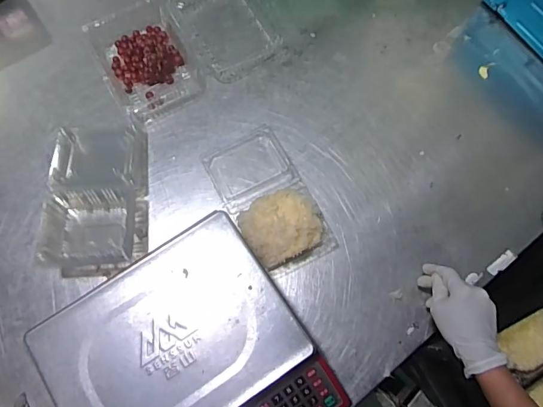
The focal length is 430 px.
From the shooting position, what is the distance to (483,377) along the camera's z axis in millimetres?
494

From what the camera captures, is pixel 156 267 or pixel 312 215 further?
pixel 312 215

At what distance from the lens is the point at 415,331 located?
24.58 inches

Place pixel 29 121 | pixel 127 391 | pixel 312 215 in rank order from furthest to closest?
pixel 29 121 > pixel 312 215 > pixel 127 391

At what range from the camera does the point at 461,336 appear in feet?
1.697

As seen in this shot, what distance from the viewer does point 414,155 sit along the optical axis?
698 millimetres

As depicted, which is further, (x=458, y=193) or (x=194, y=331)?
(x=458, y=193)

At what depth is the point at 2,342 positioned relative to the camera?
0.629m

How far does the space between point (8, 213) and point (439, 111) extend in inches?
28.39

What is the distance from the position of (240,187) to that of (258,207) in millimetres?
71

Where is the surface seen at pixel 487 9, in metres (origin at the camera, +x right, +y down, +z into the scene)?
(0.384, -0.346, 0.768)

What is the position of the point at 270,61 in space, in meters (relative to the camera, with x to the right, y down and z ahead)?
(-0.003, -0.247, 0.754)

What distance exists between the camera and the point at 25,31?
78.8cm

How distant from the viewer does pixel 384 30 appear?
29.88 inches

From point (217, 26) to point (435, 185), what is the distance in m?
0.470

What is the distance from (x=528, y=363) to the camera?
0.683m

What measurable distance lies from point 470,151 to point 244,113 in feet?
1.231

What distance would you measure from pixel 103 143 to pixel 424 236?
52.5 cm

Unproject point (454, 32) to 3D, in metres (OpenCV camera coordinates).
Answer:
(0.322, -0.301, 0.757)

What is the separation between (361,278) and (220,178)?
27.1 cm

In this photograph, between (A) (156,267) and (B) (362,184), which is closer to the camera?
(A) (156,267)

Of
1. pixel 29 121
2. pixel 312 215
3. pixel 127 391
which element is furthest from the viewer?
pixel 29 121

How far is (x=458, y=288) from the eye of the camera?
1.754ft
